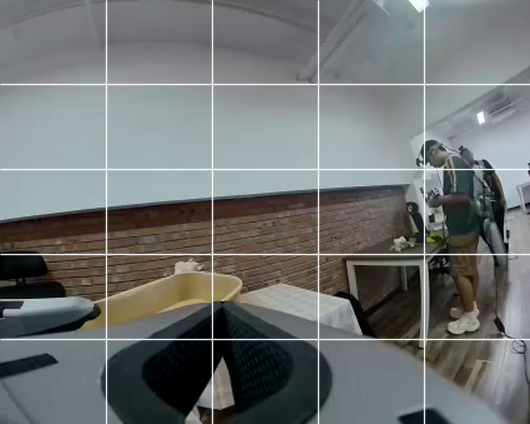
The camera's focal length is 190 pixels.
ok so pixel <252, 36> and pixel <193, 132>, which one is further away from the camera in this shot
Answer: pixel <252, 36>
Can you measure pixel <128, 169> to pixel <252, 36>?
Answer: 191.3 cm
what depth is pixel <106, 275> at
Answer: 95.5 cm
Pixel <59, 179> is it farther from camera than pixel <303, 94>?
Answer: nope
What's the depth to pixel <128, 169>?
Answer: 104.1 cm
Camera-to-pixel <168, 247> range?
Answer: 119.2 cm
